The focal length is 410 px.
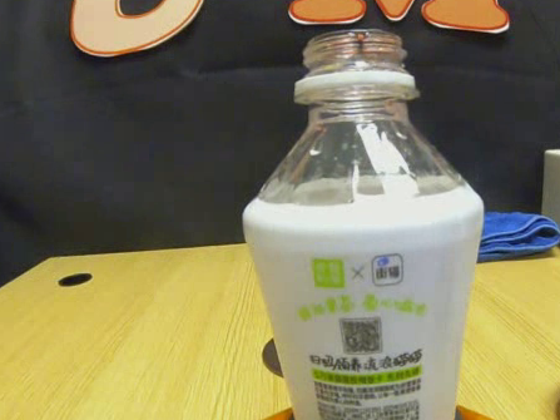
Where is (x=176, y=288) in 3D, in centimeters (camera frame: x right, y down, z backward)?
(-13.6, 11.0, -49.1)

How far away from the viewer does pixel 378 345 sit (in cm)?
8.1

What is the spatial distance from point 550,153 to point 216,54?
22.30 inches

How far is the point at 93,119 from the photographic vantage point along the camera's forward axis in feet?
2.023

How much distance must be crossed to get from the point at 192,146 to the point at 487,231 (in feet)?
1.564

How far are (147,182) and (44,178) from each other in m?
0.217

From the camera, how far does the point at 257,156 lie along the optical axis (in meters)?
0.631

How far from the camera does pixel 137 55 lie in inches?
22.96

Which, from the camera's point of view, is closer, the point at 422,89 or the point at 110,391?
the point at 110,391

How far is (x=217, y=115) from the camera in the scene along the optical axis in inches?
24.09

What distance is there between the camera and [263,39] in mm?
570

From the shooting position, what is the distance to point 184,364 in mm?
304

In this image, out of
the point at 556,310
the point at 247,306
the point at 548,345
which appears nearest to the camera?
the point at 548,345

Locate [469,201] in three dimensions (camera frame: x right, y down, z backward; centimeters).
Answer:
(4.1, -0.3, -8.0)

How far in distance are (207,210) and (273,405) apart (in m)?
0.462

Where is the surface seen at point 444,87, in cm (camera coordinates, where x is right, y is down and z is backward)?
(25.3, -23.2, -57.9)

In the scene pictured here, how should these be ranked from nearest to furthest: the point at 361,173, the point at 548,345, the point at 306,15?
the point at 361,173 < the point at 548,345 < the point at 306,15

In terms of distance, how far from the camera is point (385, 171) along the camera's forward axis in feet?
0.270

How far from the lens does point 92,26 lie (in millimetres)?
570

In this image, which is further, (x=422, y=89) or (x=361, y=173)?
(x=422, y=89)

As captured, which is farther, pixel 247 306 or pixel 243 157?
pixel 243 157

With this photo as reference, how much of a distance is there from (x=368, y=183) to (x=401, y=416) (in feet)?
0.218
